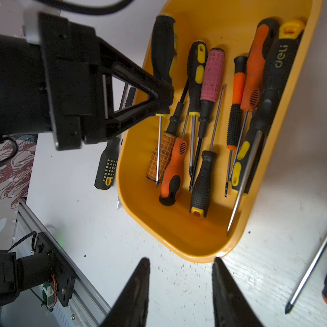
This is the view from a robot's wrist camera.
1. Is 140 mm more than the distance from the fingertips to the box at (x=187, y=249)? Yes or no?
Yes.
